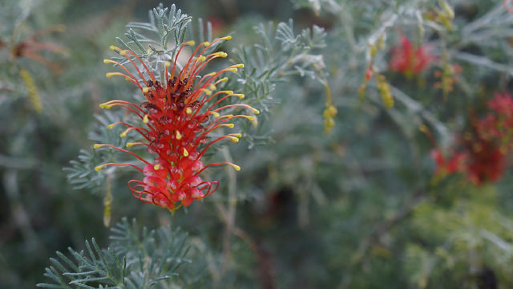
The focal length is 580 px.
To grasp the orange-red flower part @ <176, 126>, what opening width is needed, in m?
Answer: In reality, the orange-red flower part @ <176, 126> is 0.084 meters wide.
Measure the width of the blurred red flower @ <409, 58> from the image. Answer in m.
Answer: A gripper closing on the blurred red flower @ <409, 58> needs an opening of about 0.035 meters.
